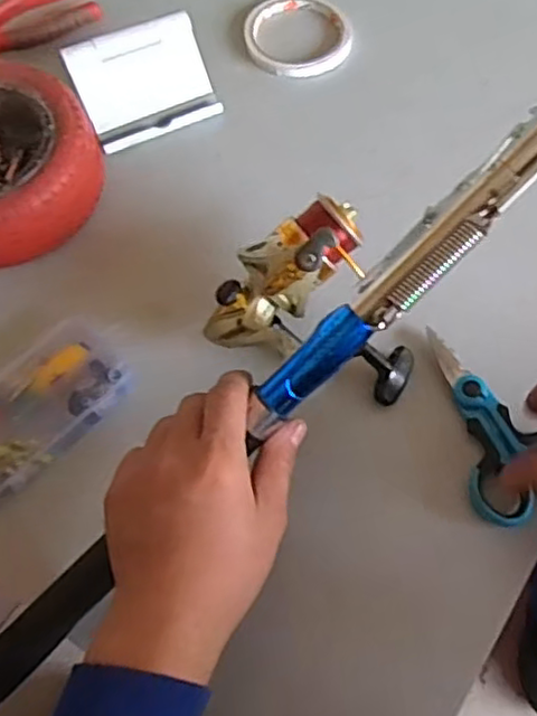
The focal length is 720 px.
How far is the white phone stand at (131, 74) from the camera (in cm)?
55.8
